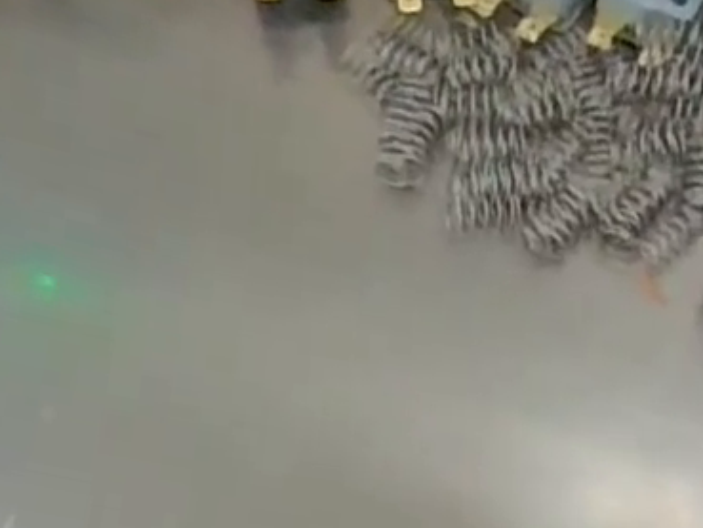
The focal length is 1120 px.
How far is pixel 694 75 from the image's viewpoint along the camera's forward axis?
278 mm

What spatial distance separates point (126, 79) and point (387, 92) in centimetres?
9.5

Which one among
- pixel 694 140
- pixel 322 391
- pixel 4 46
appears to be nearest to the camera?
pixel 694 140

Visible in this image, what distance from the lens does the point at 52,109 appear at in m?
0.343

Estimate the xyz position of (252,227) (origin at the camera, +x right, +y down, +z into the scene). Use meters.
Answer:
(-0.031, -0.012, 0.366)

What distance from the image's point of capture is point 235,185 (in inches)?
14.24

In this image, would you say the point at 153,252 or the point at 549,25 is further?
the point at 153,252

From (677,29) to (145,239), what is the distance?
17.9 centimetres

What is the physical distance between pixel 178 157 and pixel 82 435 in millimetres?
96

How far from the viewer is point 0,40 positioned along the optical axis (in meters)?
0.336

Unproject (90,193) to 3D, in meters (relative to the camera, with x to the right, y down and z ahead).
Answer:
(-0.079, -0.022, 0.355)

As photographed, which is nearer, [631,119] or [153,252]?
[631,119]

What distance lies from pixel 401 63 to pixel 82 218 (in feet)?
0.401

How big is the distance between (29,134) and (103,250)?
0.043 m

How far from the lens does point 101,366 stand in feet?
1.211

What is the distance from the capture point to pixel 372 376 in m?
0.384

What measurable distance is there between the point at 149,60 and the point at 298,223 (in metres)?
0.068

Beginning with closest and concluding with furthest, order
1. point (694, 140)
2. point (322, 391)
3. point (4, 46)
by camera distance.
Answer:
1. point (694, 140)
2. point (4, 46)
3. point (322, 391)

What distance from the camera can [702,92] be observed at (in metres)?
0.278

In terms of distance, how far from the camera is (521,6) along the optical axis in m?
0.298

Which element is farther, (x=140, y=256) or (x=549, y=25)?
(x=140, y=256)

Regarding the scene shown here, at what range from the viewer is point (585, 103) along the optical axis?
282 mm

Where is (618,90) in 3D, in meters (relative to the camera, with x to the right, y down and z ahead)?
(0.069, -0.045, 0.282)
